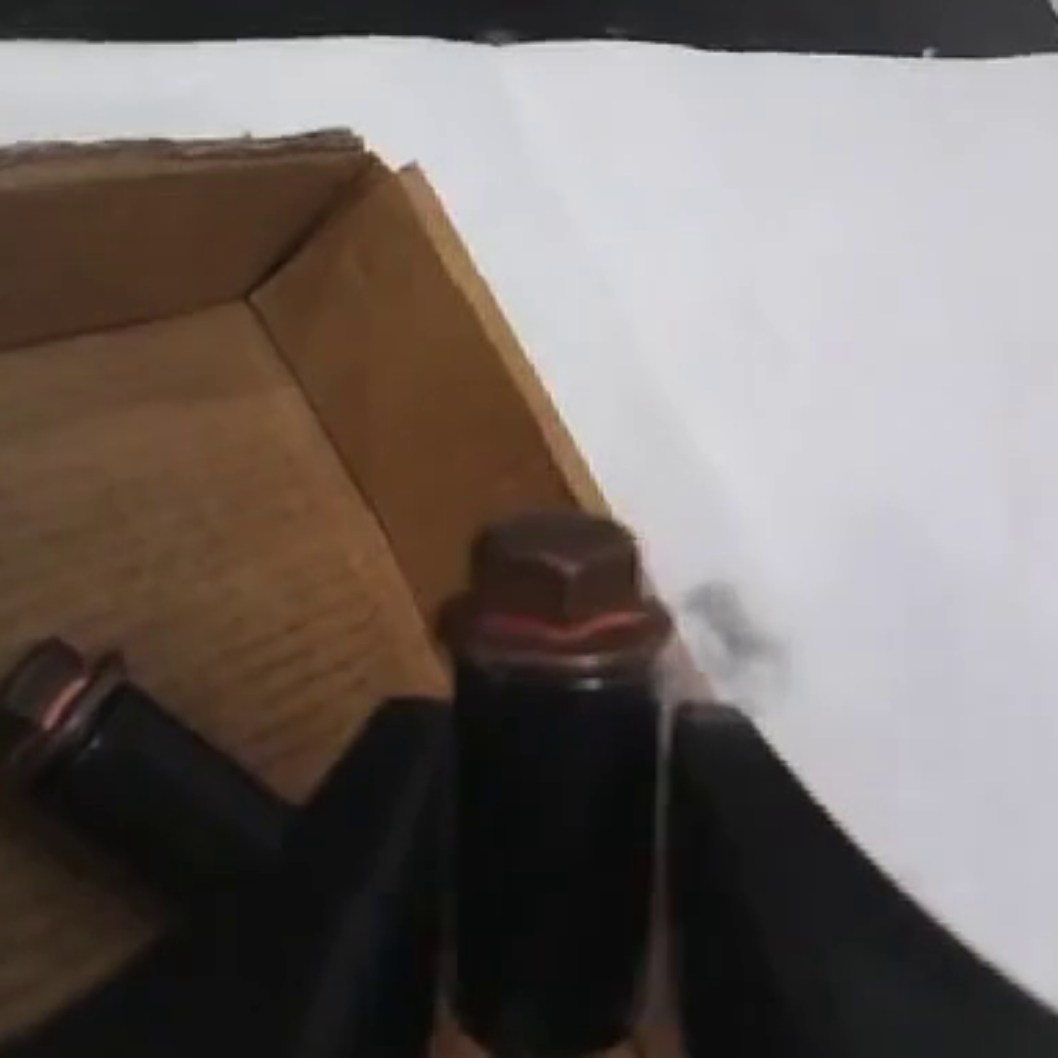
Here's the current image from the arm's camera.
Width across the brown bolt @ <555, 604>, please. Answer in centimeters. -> around 1.5 centimetres
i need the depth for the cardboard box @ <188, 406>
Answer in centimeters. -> around 22.3 centimetres
